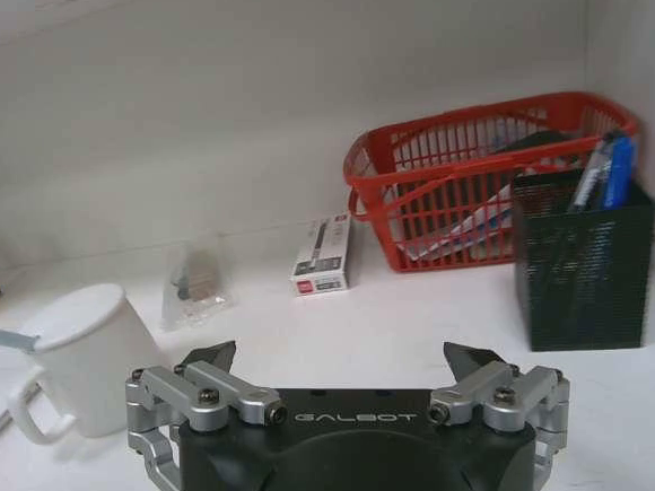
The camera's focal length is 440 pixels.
From the viewpoint of this photo, the point at (536, 64) is 48.6 cm away.
A string stretched from the point at (536, 64) to the point at (569, 180) would measure 22.2 cm.
From where the picture was taken, the point at (54, 80) is about 59.7 cm away.
